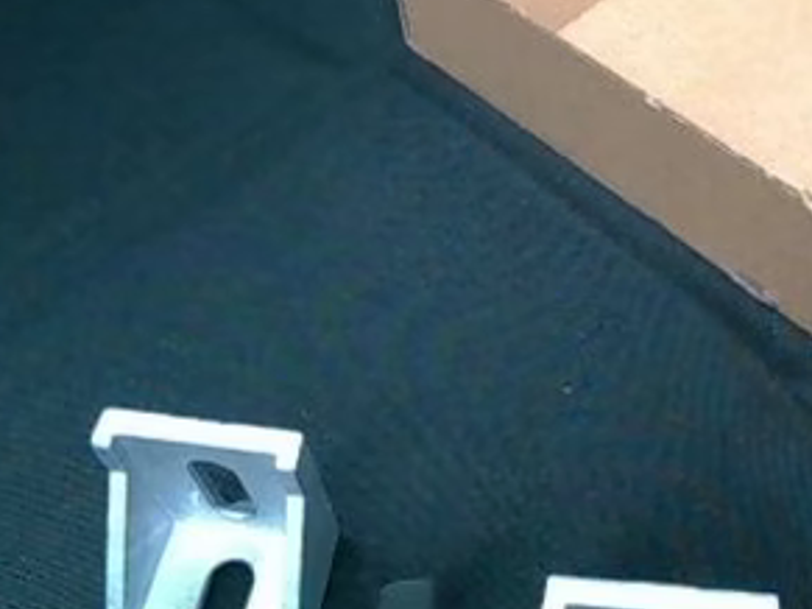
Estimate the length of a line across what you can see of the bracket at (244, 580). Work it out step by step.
Physical size ≈ 3.7 cm
Opposite edges: (107, 563), (323, 591)
Size in the image = sqrt((323 - 107)^2 + (591 - 563)^2) = 218 px
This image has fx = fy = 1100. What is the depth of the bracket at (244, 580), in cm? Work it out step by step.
Depth = focal length * physical size / size in the image = 1100 * 3.7 / 218 = 18.7 cm
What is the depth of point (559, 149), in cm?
27.0
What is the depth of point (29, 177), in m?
0.268
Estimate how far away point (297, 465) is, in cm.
17.7
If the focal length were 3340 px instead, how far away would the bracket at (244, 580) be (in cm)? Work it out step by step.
Depth = focal length * physical size / size in the image = 3340 * 3.7 / 218 = 56.7 cm
